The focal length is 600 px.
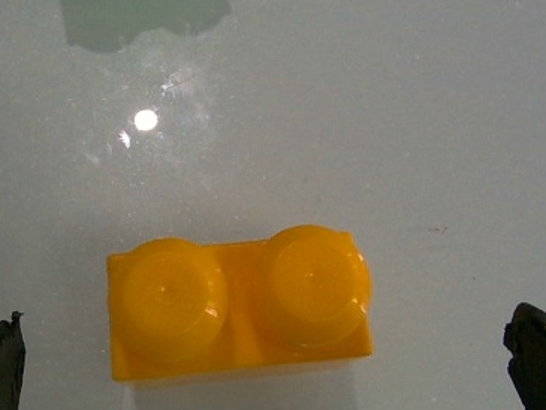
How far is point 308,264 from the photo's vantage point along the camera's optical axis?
5.20 inches

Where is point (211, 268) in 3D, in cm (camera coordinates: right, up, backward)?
(-1.4, -1.4, -13.1)

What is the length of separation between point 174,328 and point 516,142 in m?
0.153

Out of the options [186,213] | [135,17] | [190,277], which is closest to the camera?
[190,277]

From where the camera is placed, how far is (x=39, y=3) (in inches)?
8.80

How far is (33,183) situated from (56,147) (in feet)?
0.050

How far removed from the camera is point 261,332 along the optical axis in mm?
140

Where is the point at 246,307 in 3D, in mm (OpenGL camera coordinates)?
(-6, -24, -140)

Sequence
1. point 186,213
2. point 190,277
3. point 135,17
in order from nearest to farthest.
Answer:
point 190,277 → point 186,213 → point 135,17

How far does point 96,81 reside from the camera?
21.4 cm

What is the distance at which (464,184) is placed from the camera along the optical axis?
0.705ft

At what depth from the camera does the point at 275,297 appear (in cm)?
13.0

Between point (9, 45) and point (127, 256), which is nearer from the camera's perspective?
point (127, 256)

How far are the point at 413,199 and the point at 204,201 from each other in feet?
0.233

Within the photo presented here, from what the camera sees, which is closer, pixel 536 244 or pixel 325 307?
pixel 325 307

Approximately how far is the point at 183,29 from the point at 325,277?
0.134m

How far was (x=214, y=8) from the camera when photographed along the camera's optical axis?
0.230m

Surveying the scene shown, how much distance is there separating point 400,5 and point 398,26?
1.0 centimetres

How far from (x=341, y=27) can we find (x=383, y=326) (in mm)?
114

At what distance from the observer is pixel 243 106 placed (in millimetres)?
216

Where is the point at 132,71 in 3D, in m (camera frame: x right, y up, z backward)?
(-0.052, 0.050, -0.217)

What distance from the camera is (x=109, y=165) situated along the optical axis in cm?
20.3

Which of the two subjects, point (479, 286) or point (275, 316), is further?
point (479, 286)
